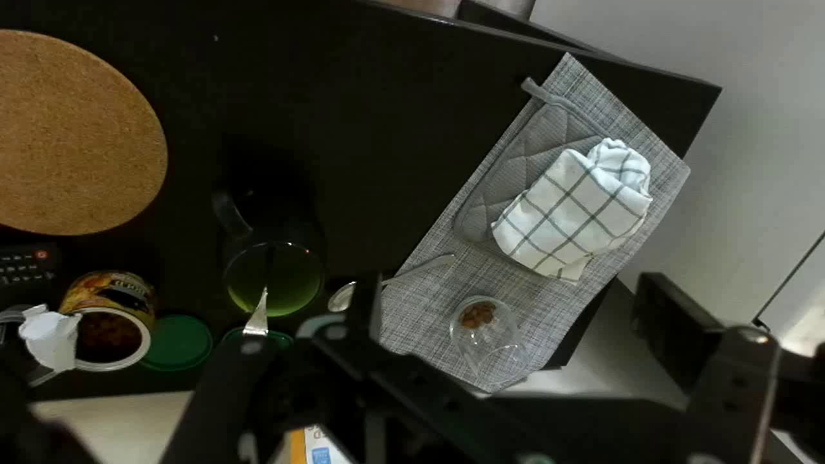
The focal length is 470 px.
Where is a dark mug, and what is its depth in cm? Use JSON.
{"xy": [273, 245], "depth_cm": 41.2}
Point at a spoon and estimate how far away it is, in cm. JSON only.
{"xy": [339, 295], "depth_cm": 58.9}
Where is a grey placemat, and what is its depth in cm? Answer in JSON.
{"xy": [545, 300], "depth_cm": 71.7}
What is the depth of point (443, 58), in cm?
46.3
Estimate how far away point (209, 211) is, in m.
0.489
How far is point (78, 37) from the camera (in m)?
0.374
